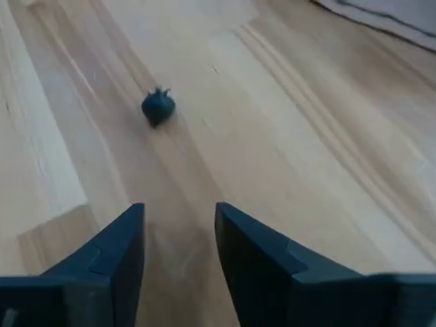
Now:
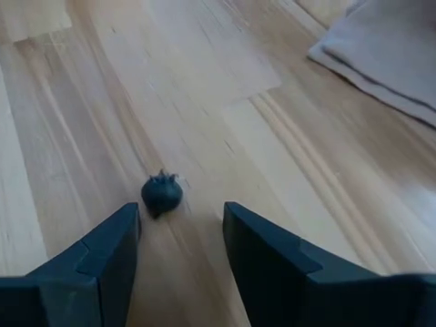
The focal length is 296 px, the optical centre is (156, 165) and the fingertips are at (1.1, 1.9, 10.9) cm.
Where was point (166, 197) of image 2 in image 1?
[160, 107]
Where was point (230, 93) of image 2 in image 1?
[215, 28]
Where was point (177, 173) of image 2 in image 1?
[169, 88]
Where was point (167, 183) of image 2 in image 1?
[160, 95]
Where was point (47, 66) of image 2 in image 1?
[56, 22]
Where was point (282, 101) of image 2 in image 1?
[261, 29]
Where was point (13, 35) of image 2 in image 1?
[24, 0]
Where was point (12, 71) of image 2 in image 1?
[27, 29]
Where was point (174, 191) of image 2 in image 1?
[167, 102]
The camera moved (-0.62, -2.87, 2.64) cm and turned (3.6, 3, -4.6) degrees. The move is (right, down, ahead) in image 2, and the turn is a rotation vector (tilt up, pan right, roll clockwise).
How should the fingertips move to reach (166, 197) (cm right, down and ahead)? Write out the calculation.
Same point in image 1: (160, 107)
Lens distortion: small
With the camera's turn undone = (160, 107) rotated by (-3.6, -3, 4.6) degrees = (148, 126)
Disparity in y = 126 - 197 = -71 px
Pixels from centre = 126 - 165 = -39 px
Depth = (focal length × move down - pixels from centre × move ahead) / disparity = (296 × (-2.87) - (-39) × 2.64) / (-71) = (-849.52 - (-102.96)) / (-71) = -746.56 / (-71) = 10.5 cm
Right of the camera = (x - centre x) × depth / focal length = (166 - 156) × 10.5 / 296 = 0.4 cm
Down from the camera = (y - centre y) × depth / focal length = (197 - 165) × 10.5 / 296 = 1.1 cm
Offset = (right, down, depth) - fingertips = (0.4, 1.1, 10.5) - (1.1, 1.9, 10.9) = (-0.7, -0.8, -0.4) cm
Between the fingers? yes
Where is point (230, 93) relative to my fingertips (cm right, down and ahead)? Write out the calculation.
Same point in image 1: (215, 28)
Lens distortion: small
With the camera's turn undone = (215, 28) rotated by (-3.6, -3, 4.6) degrees = (207, 55)
Disparity in y = 55 - 93 = -38 px
Pixels from centre = 55 - 165 = -110 px
Depth = (focal length × move down - pixels from centre × move ahead) / disparity = (296 × (-2.87) - (-110) × 2.64) / (-38) = (-849.52 - (-290.4)) / (-38) = -559.12 / (-38) = 14.7 cm
Right of the camera = (x - centre x) × depth / focal length = (230 - 156) × 14.7 / 296 = 3.7 cm
Down from the camera = (y - centre y) × depth / focal length = (93 - 165) × 14.7 / 296 = -3.6 cm
Offset = (right, down, depth) - fingertips = (3.7, -3.6, 14.7) - (1.1, 1.9, 10.9) = (2.6, -5.5, 3.8) cm
Between the fingers? no
